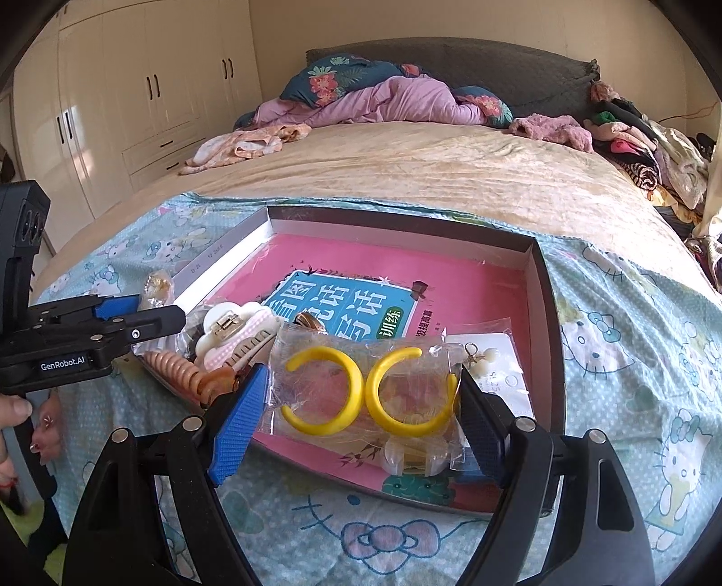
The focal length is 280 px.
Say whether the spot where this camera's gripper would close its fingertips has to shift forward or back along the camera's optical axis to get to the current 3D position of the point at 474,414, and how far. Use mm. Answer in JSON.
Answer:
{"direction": "back", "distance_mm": 46}

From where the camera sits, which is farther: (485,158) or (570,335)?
(485,158)

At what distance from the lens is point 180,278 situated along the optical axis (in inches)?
8.83

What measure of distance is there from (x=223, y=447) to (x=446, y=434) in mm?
91

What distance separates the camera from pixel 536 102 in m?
1.13

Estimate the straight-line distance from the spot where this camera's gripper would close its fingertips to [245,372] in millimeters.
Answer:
79

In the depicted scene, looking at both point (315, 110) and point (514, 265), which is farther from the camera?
point (315, 110)

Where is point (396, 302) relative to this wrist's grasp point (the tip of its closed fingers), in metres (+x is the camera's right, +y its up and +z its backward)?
(0.028, 0.032, -0.086)

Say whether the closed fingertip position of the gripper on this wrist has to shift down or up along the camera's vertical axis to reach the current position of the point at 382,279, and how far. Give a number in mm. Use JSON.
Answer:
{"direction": "up", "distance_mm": 51}

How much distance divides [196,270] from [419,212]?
0.27 meters

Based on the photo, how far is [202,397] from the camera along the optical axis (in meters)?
0.13

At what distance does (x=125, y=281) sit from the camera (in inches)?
11.80

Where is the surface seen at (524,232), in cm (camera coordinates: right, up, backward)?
(19.9, 7.6, -28.5)

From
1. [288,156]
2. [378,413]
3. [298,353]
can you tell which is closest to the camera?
[378,413]

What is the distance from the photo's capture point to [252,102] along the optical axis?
2.15m

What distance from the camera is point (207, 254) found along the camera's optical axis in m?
0.25

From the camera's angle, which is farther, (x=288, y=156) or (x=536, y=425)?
(x=288, y=156)

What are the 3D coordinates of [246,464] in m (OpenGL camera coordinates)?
(-0.065, -0.096, -0.128)

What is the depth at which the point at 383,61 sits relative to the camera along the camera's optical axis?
113.7 cm

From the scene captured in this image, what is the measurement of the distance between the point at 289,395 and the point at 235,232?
0.746 ft

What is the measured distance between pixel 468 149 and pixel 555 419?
0.73 m

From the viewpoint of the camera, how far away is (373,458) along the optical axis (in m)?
0.13

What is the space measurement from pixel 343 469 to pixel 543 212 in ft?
1.42

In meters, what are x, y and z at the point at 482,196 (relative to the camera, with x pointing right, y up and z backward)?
(0.194, 0.157, -0.384)

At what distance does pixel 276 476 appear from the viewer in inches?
4.84

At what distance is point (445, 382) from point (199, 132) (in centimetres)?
264.1

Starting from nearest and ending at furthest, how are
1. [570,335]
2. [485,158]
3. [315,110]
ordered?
[570,335] → [485,158] → [315,110]
